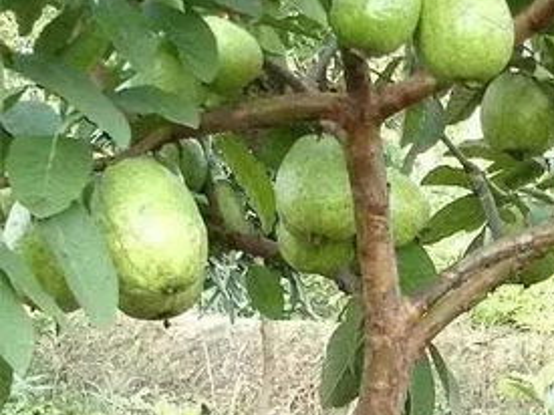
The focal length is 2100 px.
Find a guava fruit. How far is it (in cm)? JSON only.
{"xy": [152, 238], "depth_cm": 138.6}
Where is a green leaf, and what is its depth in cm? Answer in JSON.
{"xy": [83, 262], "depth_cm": 132.3}
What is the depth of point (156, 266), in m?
1.390
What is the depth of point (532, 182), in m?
1.949
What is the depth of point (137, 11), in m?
1.365
